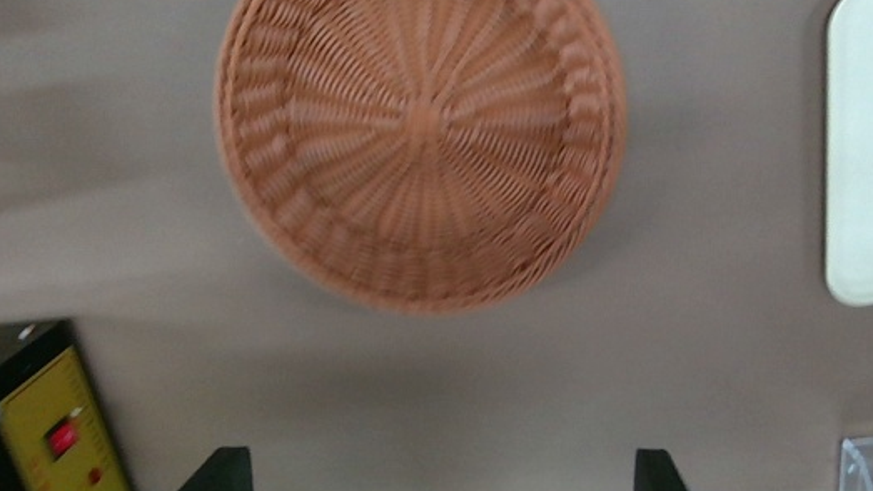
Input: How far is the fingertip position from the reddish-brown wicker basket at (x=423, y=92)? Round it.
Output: I estimate 38 cm.
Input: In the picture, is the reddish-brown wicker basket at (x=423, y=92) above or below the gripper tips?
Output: In the picture, the reddish-brown wicker basket at (x=423, y=92) is above the gripper tips.
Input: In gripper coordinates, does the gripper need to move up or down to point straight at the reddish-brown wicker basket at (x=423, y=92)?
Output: Move the gripper up.
